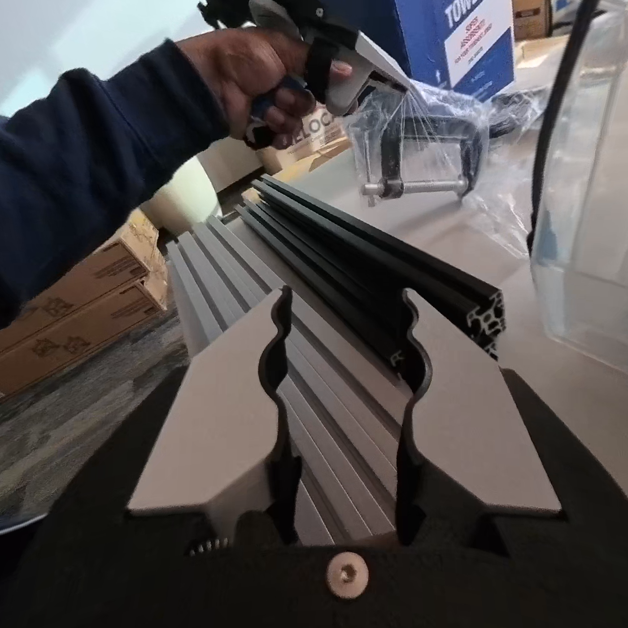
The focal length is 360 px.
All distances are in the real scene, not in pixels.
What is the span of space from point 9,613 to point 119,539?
0.014 m

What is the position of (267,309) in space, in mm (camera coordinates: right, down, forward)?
(-14, -1, 120)

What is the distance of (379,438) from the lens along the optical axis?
0.218m

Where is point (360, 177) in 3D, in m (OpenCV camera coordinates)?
(0.050, -0.140, 0.377)

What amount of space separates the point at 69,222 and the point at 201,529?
32.1 centimetres

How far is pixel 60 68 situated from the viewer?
2.751 meters

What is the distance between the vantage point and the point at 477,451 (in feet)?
0.227

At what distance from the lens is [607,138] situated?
0.149 metres

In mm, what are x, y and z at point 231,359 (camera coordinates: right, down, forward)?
(-21, 12, 97)

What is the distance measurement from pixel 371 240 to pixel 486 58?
17.69 inches

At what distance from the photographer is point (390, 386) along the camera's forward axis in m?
0.242

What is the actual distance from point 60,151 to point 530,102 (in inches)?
21.21

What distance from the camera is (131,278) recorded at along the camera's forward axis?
2174 millimetres

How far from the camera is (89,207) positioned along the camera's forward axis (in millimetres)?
313

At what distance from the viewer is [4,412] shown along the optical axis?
7.310 feet

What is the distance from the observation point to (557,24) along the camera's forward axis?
300.5cm

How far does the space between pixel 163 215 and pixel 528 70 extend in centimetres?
268.2
